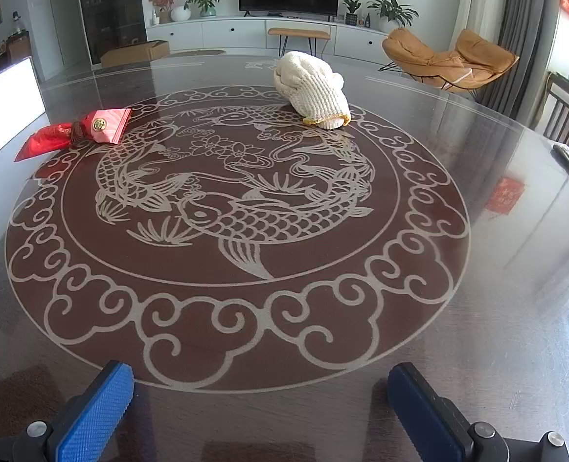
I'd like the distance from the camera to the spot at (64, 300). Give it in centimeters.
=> 12.3
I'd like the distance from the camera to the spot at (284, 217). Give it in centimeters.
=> 17.2
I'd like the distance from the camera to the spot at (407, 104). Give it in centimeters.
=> 34.7
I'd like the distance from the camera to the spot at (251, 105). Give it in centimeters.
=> 29.1
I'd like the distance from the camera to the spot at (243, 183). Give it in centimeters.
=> 19.3
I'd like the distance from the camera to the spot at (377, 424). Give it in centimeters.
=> 9.6
